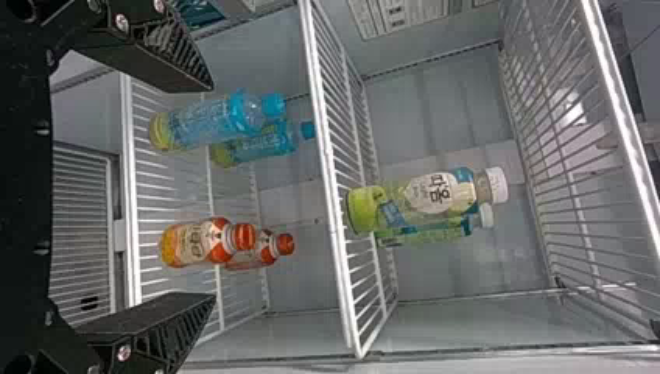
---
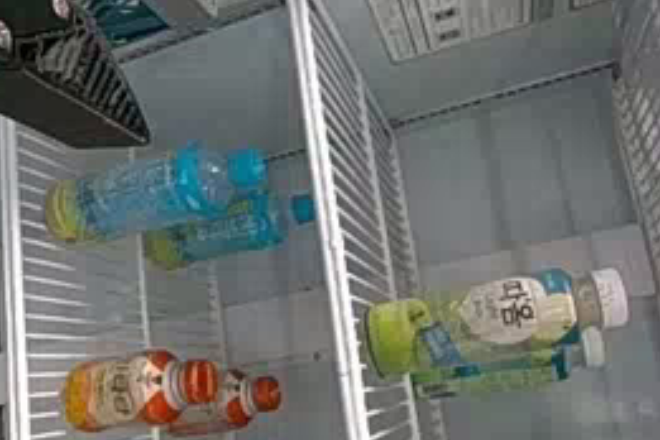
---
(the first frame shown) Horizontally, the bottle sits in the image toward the right.
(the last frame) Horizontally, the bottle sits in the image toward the right.
